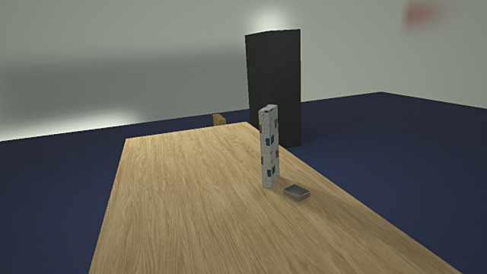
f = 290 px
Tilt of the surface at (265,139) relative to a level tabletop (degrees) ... 90
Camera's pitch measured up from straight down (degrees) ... 73
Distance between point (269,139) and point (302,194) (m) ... 0.186
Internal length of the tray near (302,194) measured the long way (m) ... 0.063
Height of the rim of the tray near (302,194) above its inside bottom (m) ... 0.013
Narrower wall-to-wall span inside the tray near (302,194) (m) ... 0.048
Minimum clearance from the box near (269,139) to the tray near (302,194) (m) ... 0.048
